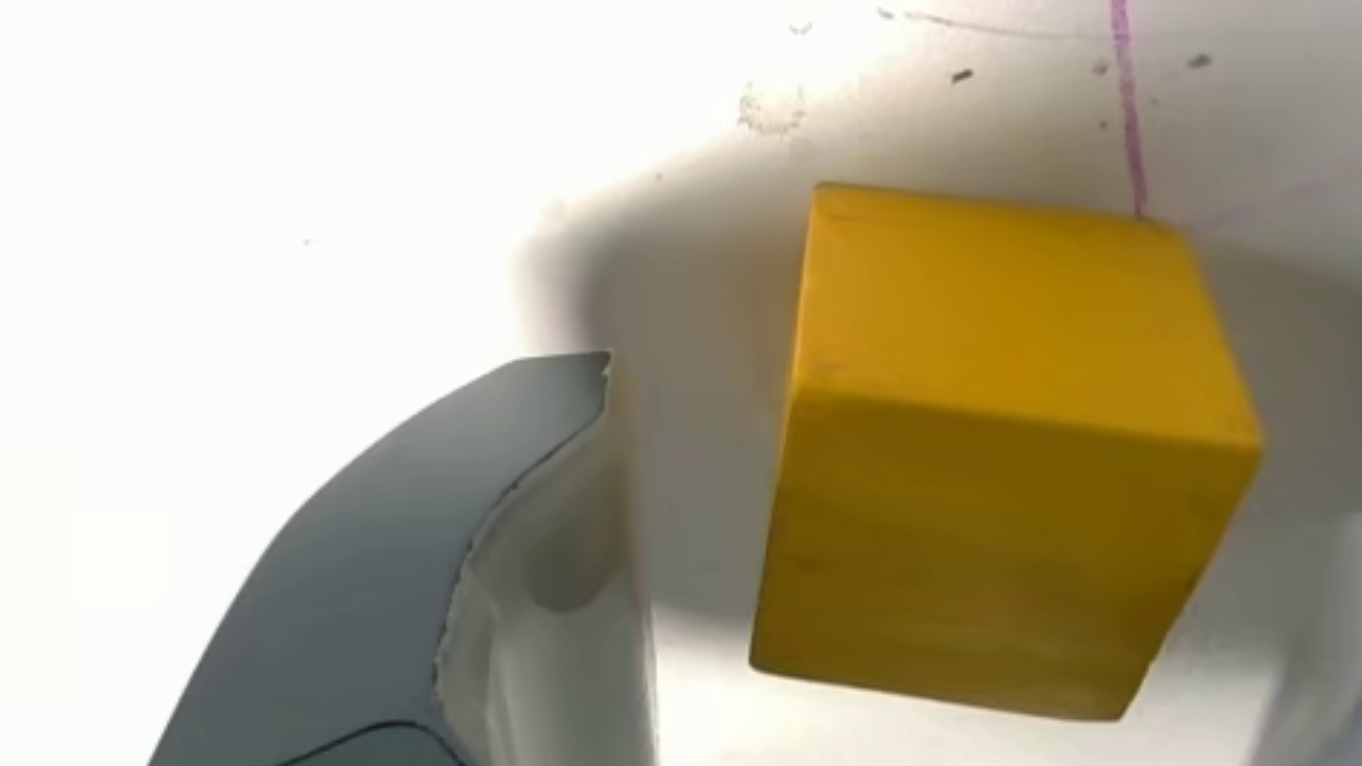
To fit around the yellow cube, the fingers should spread 3.8 centimeters.
